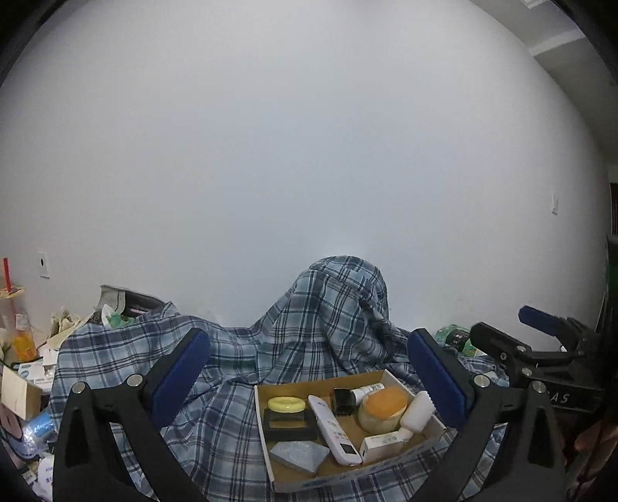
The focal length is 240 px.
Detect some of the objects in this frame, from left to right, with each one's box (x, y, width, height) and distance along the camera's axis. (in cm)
- blue plaid cloth: [49, 256, 454, 246]; 38.7 cm
- yellow oval object: [267, 397, 39, 16]; 30.3 cm
- white remote control: [308, 395, 54, 71]; 22.1 cm
- white plastic bottle: [350, 383, 35, 23]; 33.7 cm
- round jar with orange lid: [358, 387, 51, 47]; 26.7 cm
- small white box: [359, 432, 46, 32]; 20.9 cm
- white plastic bottle: [396, 391, 39, 51]; 24.9 cm

